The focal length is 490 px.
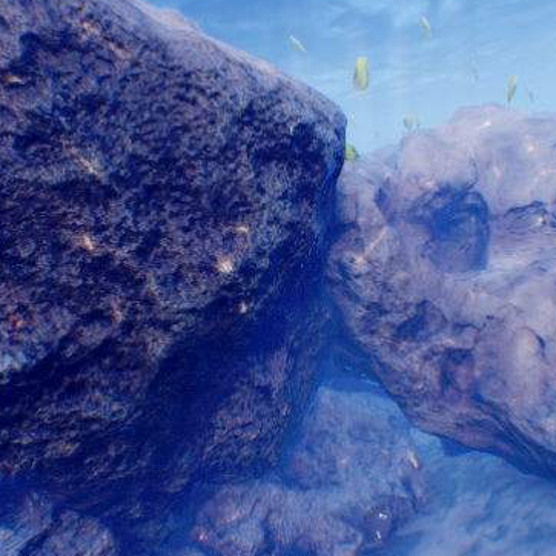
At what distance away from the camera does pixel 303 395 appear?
7574 mm

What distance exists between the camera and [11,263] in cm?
386

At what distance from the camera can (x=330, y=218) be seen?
6711mm

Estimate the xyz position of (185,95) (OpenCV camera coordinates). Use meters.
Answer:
(-0.84, -1.65, 4.33)

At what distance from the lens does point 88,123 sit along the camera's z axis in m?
3.92

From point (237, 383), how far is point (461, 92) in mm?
50303

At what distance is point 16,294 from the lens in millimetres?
3852

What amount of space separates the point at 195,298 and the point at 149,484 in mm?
2309

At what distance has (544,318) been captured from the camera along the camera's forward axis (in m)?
6.77

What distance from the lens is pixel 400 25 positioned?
22.6 metres

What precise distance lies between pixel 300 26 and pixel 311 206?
1820cm

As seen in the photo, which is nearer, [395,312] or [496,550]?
[496,550]

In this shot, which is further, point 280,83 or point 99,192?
point 280,83

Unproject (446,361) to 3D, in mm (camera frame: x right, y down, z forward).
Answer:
(2427, 1180, 7156)

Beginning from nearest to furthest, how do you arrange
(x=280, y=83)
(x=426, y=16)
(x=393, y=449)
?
(x=280, y=83), (x=393, y=449), (x=426, y=16)

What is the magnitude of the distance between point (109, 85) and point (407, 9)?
68.0 ft

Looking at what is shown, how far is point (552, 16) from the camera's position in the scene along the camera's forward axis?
25615 millimetres

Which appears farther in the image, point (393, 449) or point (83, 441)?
point (393, 449)

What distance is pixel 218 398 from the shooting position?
5965 millimetres

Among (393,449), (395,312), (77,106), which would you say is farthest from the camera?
(393,449)

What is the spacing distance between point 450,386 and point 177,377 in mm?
4177

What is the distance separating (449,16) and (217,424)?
23.5m

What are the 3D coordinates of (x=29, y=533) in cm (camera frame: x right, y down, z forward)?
(-234, 239, 483)
